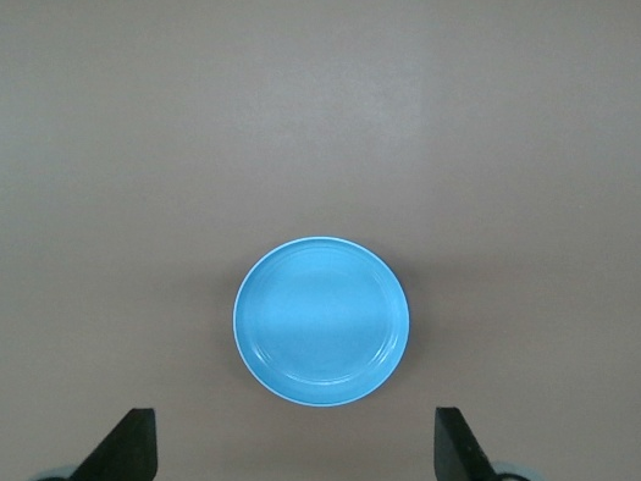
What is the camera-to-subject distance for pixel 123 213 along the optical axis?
54.8 cm

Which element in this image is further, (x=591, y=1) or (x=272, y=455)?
(x=272, y=455)

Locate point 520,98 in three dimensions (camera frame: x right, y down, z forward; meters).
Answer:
(0.220, -0.156, 0.513)

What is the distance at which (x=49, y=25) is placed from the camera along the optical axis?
20.57 inches

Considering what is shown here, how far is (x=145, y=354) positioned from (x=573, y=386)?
1.680 feet

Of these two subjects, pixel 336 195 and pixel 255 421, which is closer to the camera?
pixel 336 195

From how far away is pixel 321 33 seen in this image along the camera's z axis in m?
0.512

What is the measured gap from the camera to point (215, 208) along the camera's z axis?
0.543 m

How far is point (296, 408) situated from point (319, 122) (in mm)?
338

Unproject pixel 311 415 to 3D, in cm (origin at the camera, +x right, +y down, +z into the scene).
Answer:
(-1.0, 21.2, 57.3)

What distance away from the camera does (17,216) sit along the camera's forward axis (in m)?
0.554

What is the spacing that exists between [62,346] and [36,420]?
0.346 ft

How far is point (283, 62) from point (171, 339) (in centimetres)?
34.7

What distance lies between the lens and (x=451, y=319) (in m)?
0.550

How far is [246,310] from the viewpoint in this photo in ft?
1.777

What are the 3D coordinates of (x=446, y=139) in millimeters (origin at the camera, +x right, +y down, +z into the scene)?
(140, -112, 523)

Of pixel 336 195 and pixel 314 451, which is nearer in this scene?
pixel 336 195

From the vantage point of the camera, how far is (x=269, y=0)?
20.08 inches

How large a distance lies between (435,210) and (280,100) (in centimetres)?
21.3

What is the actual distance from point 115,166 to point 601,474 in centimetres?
68.5

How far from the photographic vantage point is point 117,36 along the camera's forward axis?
0.521m
